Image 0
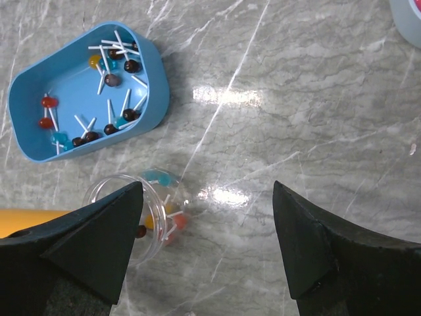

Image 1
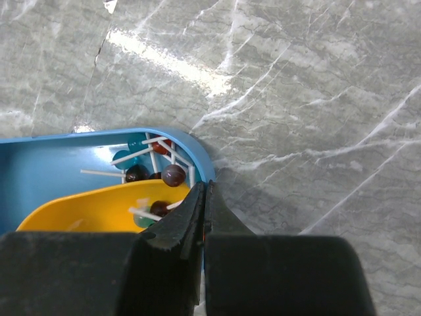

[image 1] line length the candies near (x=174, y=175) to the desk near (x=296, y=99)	0.094 metres.
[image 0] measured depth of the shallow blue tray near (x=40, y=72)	0.284 metres.
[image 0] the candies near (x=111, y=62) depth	0.274 metres.
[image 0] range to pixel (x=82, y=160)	0.315 metres.
